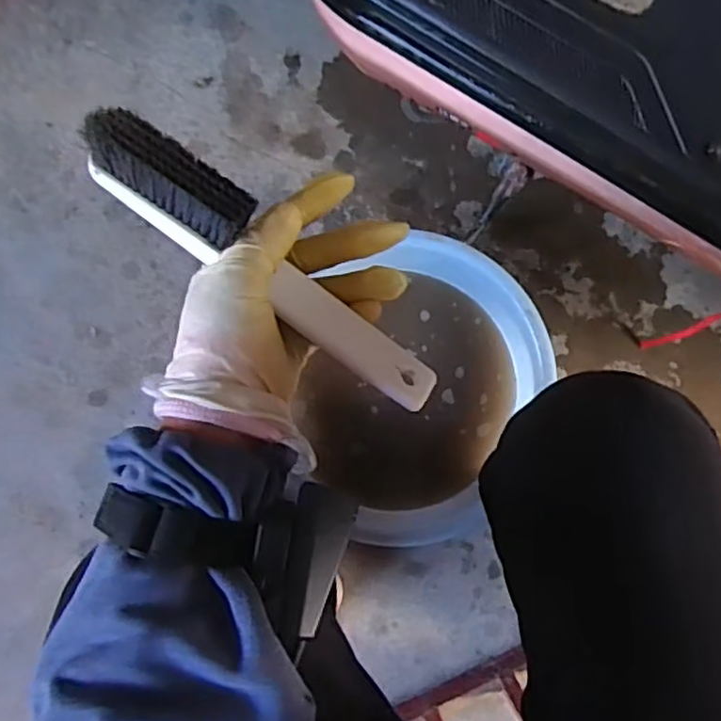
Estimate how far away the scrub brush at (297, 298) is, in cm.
34.1
